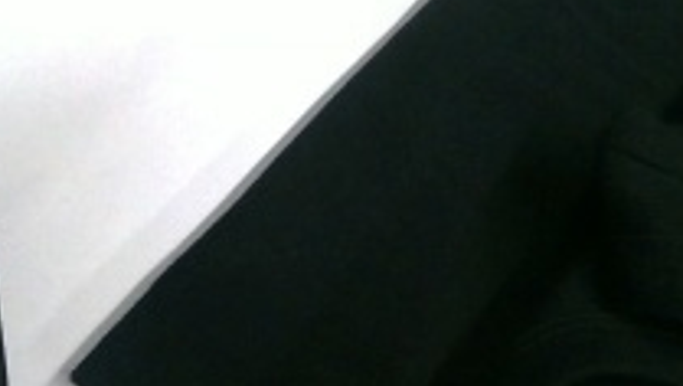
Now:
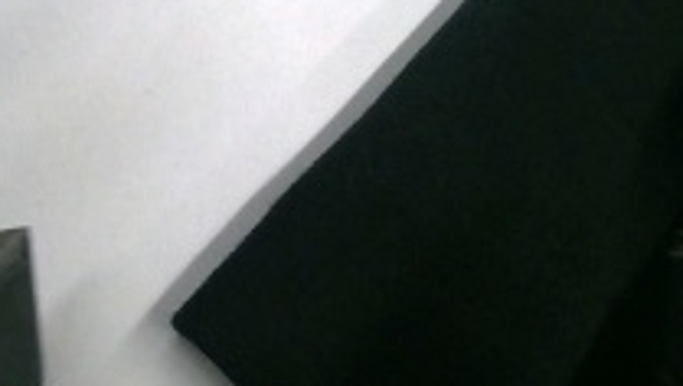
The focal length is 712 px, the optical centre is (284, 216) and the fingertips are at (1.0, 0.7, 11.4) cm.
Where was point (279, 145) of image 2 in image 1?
[168, 234]
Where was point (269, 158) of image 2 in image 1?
[159, 245]
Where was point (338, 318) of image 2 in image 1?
[207, 371]
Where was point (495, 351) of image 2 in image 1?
out of view
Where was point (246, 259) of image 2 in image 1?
[133, 327]
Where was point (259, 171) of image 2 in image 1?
[151, 256]
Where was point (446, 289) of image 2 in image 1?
[298, 343]
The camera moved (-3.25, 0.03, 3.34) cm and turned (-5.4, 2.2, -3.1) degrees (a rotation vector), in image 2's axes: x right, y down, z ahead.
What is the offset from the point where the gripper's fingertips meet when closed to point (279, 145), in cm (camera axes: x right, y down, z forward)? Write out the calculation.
Match in image 1: (168, 234)
Lens distortion: small
Without the rotation = (168, 234) rotated by (5.4, -2.2, 3.1) degrees = (140, 160)
Shift in x = 140 - 279 = -139 px
Pixels from centre = 140 - 284 = -144 px
Depth = (focal length * move right - pixels from centre * move ahead) / shift = (712 * (-3.25) - (-144) * 3.34) / (-139) = (-2314 - (-480.96)) / (-139) = -1833.04 / (-139) = 13.2 cm
Right of the camera = (x - centre x) * depth / focal length = (279 - 284) * 13.2 / 712 = -0.1 cm
Down from the camera = (y - centre y) * depth / focal length = (145 - 216) * 13.2 / 712 = -1.3 cm
From the fingertips = (right, down, depth) - fingertips = (-0.1, -1.3, 13.2) - (1.0, 0.7, 11.4) = (-1.1, -2.0, 1.8) cm
Between the fingers? no
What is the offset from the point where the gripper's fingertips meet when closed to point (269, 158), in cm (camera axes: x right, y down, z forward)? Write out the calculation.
Match in image 1: (159, 245)
Lens distortion: small
Without the rotation = (159, 245) rotated by (5.4, -2.2, 3.1) degrees = (131, 170)
Shift in x = 131 - 269 = -138 px
Pixels from centre = 131 - 284 = -153 px
Depth = (focal length * move right - pixels from centre * move ahead) / shift = (712 * (-3.25) - (-153) * 3.34) / (-138) = (-2314 - (-511.02)) / (-138) = -1802.98 / (-138) = 13.1 cm
Right of the camera = (x - centre x) * depth / focal length = (269 - 284) * 13.1 / 712 = -0.3 cm
Down from the camera = (y - centre y) * depth / focal length = (158 - 216) * 13.1 / 712 = -1.1 cm
From the fingertips = (right, down, depth) - fingertips = (-0.3, -1.1, 13.1) - (1.0, 0.7, 11.4) = (-1.3, -1.8, 1.7) cm
Between the fingers? no
